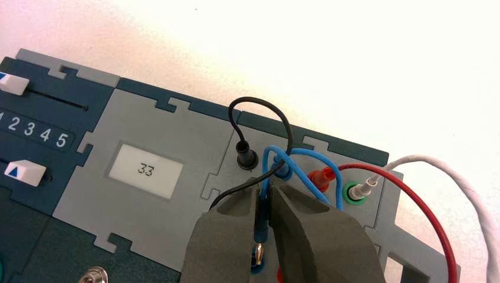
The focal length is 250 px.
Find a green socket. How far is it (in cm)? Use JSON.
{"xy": [347, 197], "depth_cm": 15.2}
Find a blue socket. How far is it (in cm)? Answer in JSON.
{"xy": [261, 265], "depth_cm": 14.8}
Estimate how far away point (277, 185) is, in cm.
12.1
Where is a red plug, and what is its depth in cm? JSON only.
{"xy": [323, 176], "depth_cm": 15.1}
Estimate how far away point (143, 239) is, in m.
0.161
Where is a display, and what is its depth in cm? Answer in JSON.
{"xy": [145, 170], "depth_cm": 17.4}
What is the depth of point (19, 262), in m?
0.165
